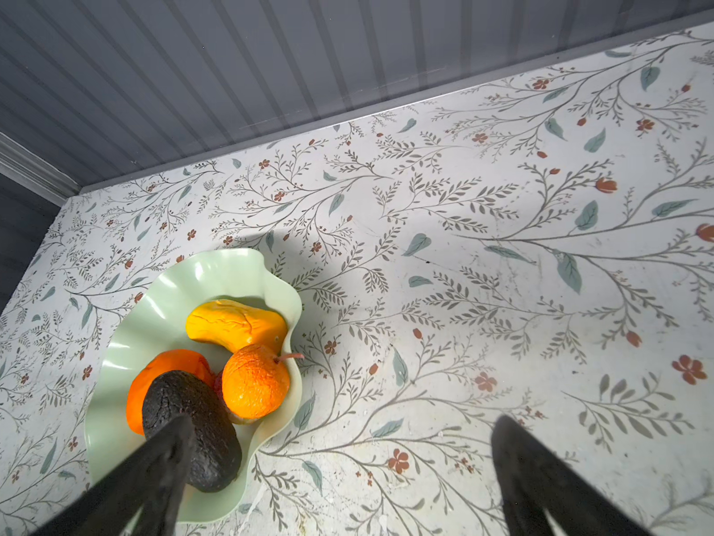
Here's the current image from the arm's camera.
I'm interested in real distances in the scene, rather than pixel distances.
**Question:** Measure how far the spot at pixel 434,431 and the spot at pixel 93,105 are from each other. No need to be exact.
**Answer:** Approx. 66 cm.

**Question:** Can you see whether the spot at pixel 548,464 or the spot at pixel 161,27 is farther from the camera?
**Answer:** The spot at pixel 161,27.

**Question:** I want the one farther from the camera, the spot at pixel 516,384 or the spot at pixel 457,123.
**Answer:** The spot at pixel 457,123.

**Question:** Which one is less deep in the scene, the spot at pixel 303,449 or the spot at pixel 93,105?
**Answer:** The spot at pixel 303,449.

